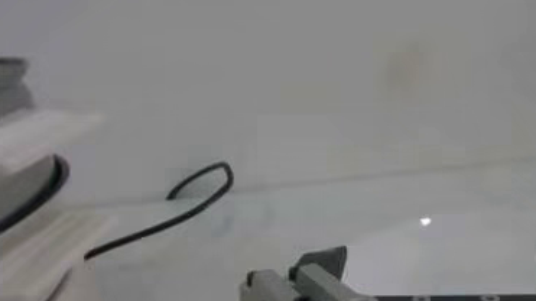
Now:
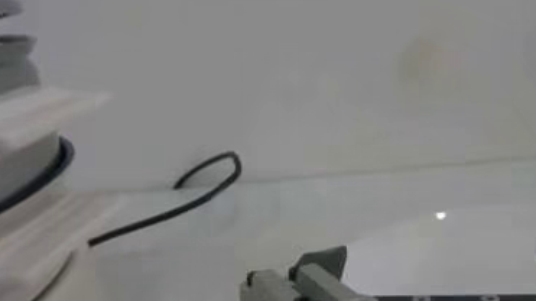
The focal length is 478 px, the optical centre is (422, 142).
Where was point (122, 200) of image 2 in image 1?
[115, 211]
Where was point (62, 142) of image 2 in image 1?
[58, 160]
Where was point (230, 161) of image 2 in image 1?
[222, 171]
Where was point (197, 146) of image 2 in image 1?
[189, 157]
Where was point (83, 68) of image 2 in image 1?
[74, 83]
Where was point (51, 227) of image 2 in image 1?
[49, 245]
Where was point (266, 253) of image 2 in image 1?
[261, 258]
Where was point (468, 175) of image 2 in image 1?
[456, 180]
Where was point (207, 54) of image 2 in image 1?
[197, 66]
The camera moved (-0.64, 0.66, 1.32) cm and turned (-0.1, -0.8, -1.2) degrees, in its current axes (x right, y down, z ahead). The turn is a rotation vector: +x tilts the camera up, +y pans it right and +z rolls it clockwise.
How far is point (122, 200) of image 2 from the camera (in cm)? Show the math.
Same point in image 1: (115, 211)
Lens distortion: small
Corrected for the turn = (115, 211) rotated by (0.1, 0.8, 1.2) degrees = (123, 203)
Parallax in y = 203 - 200 = 3 px, too small to triangulate
Depth by eye: about 58.5 cm
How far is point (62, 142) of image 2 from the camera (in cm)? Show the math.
Same point in image 1: (58, 160)
Lens distortion: small
Corrected for the turn = (58, 160) rotated by (0.1, 0.8, 1.2) degrees = (68, 152)
Parallax in y = 152 - 142 = 10 px
Pixels from centre = 152 - 142 = 10 px
Depth = (focal length * move down - pixels from centre * move ahead) / parallax = (478 * 0.66 - 10 * 1.32) / 10 = (315.48 - 13.2) / 10 = 302.28 / 10 = 30.2 cm
